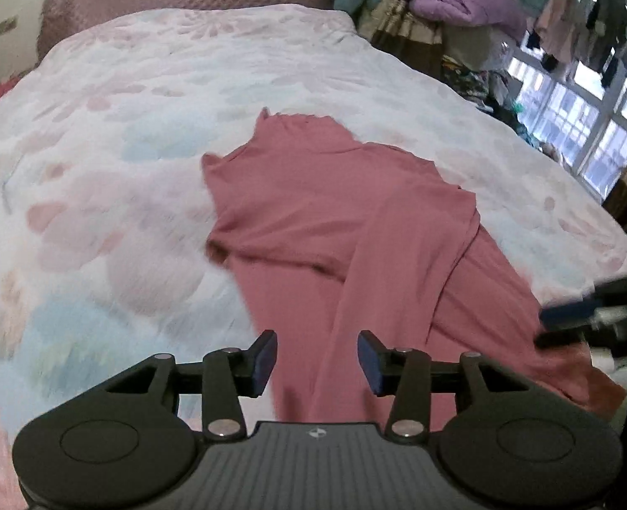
Q: Does the spot at pixel <199, 337> or the spot at pixel <532, 99> sit farther from the camera?
A: It's the spot at pixel <532, 99>.
Q: Next, the distance between the spot at pixel <240, 39> and the spot at pixel <519, 298>.
A: Straight line: 142.4cm.
Q: Which of the spot at pixel <399, 23> and the spot at pixel <270, 250> is at the greater distance from the camera?
A: The spot at pixel <399, 23> sits farther back.
